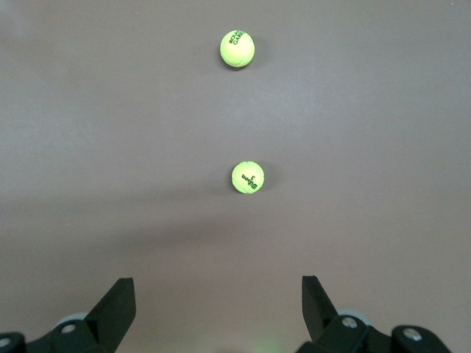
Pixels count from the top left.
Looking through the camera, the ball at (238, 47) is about 54.1 cm away.
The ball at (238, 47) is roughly 6.6 cm across.
